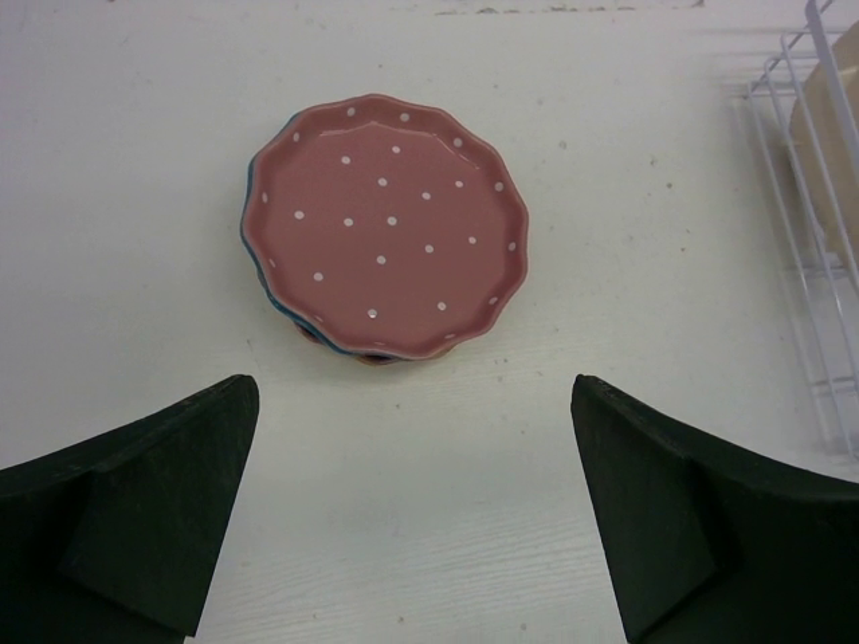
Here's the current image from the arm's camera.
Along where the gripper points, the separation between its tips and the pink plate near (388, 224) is 20.4 cm.
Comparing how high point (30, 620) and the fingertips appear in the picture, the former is lower.
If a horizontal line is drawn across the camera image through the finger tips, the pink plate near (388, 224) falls above it.
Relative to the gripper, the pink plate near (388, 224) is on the left.
